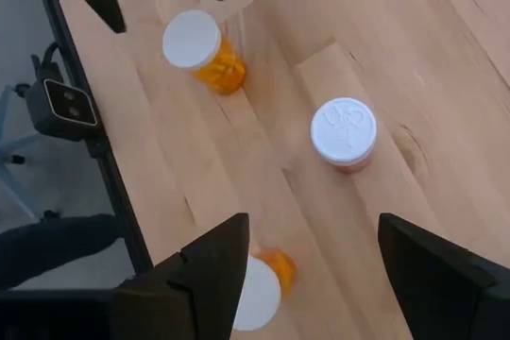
How much space is there between your fingertips and the white cap @ (193,34)? (in centimetres) Digits only. Answer: 18.3
How much space is there between your fingertips and the bottle @ (199,52)? (in centimetres) Digits only. Answer: 17.0
